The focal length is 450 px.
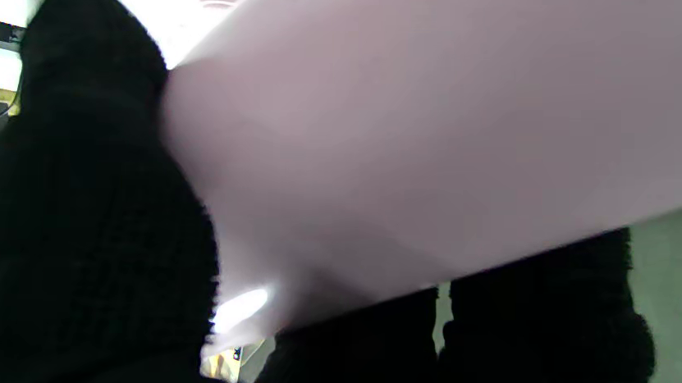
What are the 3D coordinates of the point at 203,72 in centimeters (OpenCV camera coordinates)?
(-2.4, -2.1, 8.1)

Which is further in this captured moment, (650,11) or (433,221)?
(433,221)

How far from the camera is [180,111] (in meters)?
0.083

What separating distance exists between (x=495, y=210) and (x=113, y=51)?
7.0 centimetres

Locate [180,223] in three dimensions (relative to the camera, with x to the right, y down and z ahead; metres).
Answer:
(-0.021, 0.004, 0.063)

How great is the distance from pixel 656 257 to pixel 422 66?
0.560 m

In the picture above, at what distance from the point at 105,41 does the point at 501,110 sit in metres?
0.066

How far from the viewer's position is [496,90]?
0.204 ft

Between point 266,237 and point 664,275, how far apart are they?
557 mm

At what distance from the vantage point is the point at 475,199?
0.241ft

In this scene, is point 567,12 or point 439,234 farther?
point 439,234

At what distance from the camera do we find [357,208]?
0.079 m

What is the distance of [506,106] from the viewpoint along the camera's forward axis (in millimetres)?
63

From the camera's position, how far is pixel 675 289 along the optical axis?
47.4 cm

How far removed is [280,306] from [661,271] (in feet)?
1.788

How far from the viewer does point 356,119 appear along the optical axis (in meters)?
0.070

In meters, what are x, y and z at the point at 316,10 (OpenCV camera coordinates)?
(-0.004, -0.028, 0.069)

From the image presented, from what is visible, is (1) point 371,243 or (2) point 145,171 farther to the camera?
(1) point 371,243

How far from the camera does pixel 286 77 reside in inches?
2.87

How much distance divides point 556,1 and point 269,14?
0.143 feet

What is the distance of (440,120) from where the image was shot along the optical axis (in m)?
0.067
